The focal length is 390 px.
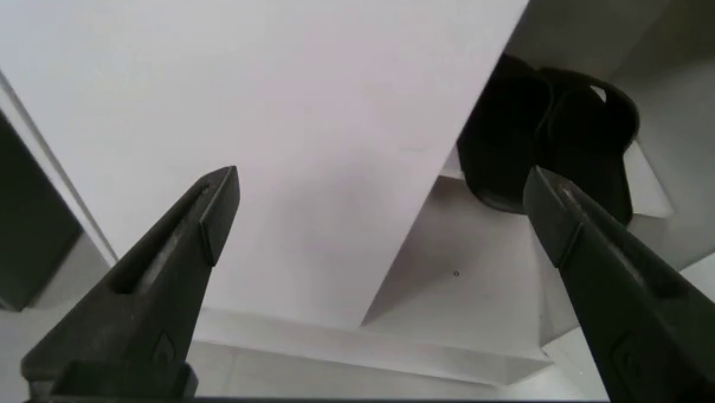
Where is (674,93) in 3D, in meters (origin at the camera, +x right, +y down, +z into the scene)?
(0.300, -0.103, 0.361)

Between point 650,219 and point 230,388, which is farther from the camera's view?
point 230,388

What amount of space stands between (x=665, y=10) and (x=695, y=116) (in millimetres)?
127

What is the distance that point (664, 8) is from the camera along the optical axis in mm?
382

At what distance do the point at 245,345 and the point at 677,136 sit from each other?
0.57m

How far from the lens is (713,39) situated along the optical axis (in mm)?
332

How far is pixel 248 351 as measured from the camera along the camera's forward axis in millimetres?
554

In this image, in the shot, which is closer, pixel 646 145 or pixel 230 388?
pixel 646 145

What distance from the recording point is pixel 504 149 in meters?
0.34

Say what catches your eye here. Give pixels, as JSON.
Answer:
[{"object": "bright closed door", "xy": [336, 104]}]

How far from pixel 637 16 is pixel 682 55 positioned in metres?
0.06

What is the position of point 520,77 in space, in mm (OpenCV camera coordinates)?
(148, -113, 350)

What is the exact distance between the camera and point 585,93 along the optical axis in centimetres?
36.2

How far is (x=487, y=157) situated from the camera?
1.077ft

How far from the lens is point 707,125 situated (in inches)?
12.79

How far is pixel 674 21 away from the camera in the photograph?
0.37 m

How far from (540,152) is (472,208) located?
0.26m
